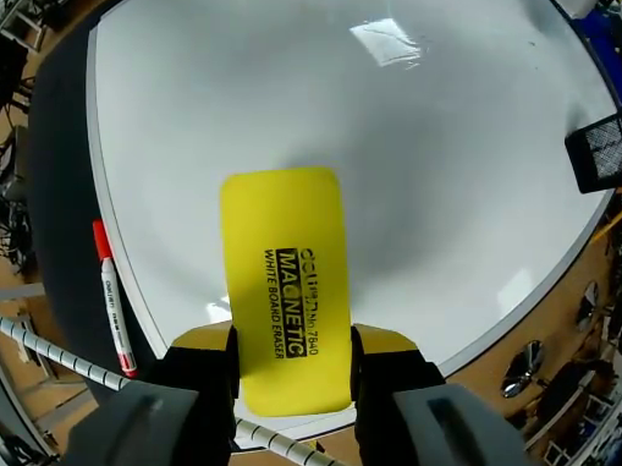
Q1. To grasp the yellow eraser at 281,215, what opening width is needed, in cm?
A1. 4.6 centimetres, roughly.

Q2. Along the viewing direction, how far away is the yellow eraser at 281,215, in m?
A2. Close to 0.098 metres.

